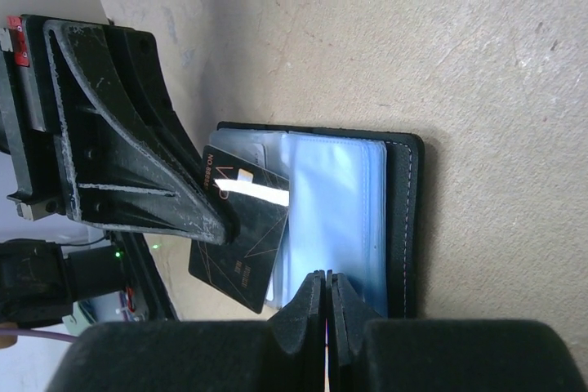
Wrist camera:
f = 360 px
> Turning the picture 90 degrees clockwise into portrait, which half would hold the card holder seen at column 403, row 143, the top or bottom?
bottom
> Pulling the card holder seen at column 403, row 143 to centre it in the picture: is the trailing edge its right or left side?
right
